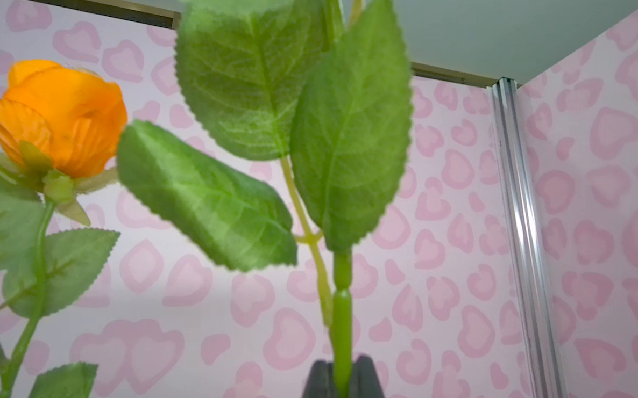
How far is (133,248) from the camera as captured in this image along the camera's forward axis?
485 millimetres

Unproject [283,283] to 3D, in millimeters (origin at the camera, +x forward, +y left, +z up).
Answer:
(527, 49, -111)

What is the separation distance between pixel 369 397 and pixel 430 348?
53.5 cm

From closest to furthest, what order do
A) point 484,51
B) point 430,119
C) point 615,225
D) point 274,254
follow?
point 274,254, point 615,225, point 484,51, point 430,119

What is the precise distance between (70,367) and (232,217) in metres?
0.15

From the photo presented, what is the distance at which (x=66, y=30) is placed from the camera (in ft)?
1.71

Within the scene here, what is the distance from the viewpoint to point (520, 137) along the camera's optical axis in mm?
663

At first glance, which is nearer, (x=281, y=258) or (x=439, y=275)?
(x=281, y=258)

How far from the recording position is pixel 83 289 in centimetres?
19.7

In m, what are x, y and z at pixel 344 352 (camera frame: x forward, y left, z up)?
(0.085, -0.006, -0.033)

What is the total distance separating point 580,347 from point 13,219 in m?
0.69

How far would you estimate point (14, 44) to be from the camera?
1.633 ft

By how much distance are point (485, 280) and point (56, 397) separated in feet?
1.97

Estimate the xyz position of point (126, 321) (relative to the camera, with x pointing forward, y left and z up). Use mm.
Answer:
(464, 234, -139)

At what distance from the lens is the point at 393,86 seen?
0.219 ft

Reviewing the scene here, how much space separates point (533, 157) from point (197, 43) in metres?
0.71

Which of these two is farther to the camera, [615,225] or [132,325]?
[615,225]

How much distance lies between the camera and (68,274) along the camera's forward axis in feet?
0.64

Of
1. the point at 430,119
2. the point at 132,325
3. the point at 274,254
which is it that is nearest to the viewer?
the point at 274,254

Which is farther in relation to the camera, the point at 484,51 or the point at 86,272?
the point at 484,51

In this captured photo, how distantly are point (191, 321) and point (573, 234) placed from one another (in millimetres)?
584

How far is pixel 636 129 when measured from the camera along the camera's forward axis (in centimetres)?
48.6

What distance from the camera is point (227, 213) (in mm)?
75
